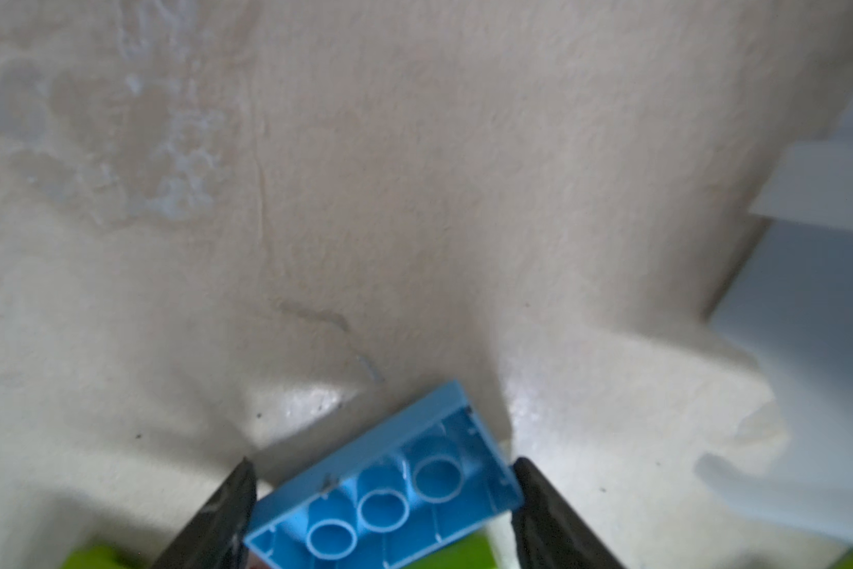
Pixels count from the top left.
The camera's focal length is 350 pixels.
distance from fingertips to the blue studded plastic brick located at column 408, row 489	0.4 in
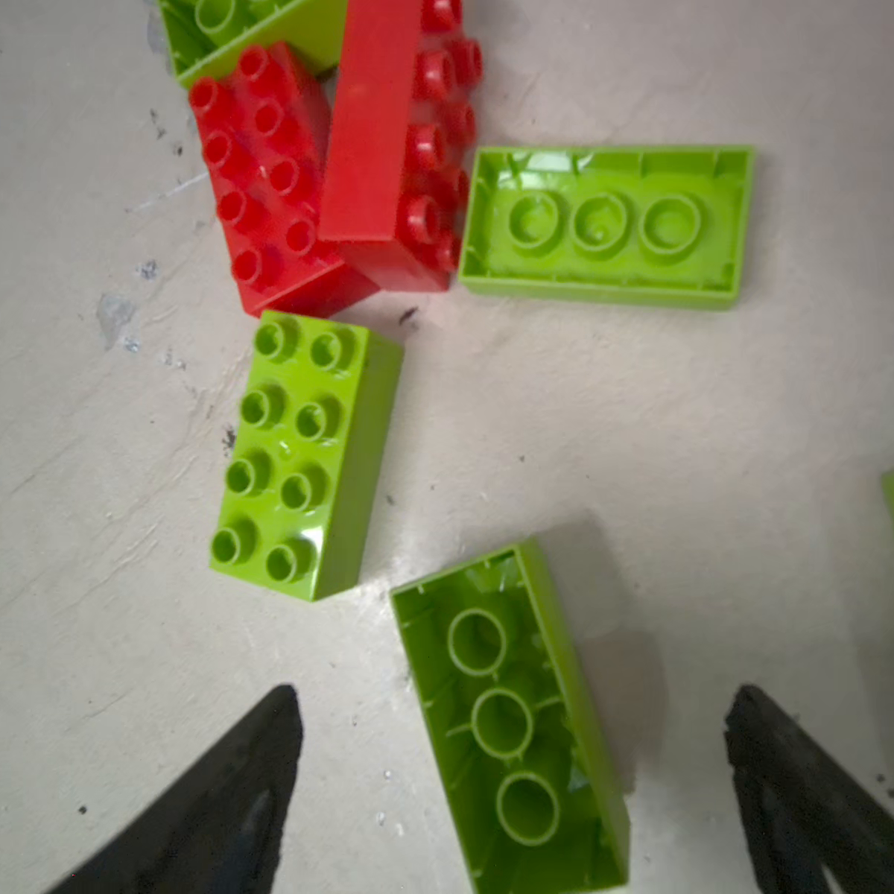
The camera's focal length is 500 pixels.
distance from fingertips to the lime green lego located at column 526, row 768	0.6 in
